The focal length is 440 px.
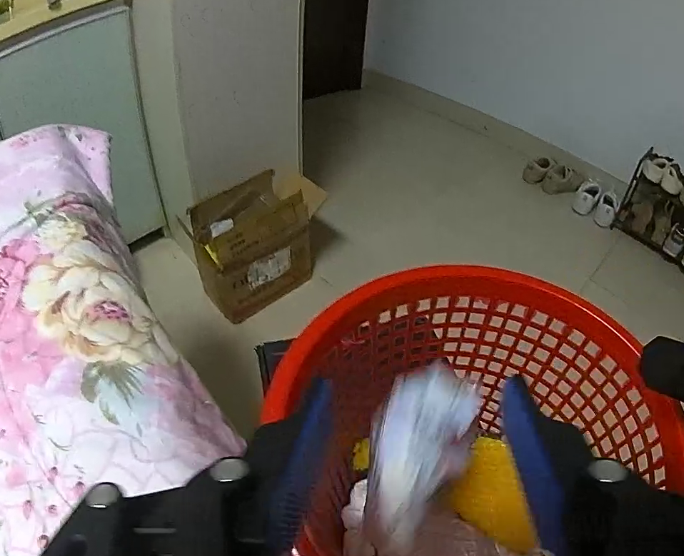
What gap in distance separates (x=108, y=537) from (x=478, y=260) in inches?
50.10

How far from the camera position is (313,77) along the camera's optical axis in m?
2.069

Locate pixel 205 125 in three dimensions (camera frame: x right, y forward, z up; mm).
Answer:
(-306, 894, 329)

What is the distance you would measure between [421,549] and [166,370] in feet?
0.590

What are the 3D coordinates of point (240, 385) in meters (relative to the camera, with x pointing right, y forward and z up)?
(-0.231, 0.943, -0.234)

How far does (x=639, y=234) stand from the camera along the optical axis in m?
1.311

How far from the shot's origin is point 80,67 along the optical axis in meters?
0.819

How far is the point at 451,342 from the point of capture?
0.866 feet

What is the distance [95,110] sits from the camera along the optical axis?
36.08 inches

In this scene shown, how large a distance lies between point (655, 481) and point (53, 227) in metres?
0.383

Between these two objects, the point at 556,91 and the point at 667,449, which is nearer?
the point at 667,449

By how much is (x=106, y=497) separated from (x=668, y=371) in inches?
6.06

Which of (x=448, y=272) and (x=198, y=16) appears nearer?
(x=448, y=272)

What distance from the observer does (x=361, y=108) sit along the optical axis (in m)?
2.032

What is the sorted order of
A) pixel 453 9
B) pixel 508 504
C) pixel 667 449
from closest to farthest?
pixel 667 449, pixel 508 504, pixel 453 9

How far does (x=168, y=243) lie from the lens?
50.02 inches

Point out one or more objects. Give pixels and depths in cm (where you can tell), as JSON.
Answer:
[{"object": "cardboard box", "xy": [249, 249], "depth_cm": 97.6}, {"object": "red mesh basket", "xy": [565, 320]}, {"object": "blurred silvery snack wrapper", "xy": [421, 440]}, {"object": "floral pink bed cover", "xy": [8, 320]}, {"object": "net", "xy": [493, 491]}]

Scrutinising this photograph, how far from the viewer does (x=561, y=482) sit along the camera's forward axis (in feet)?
0.232
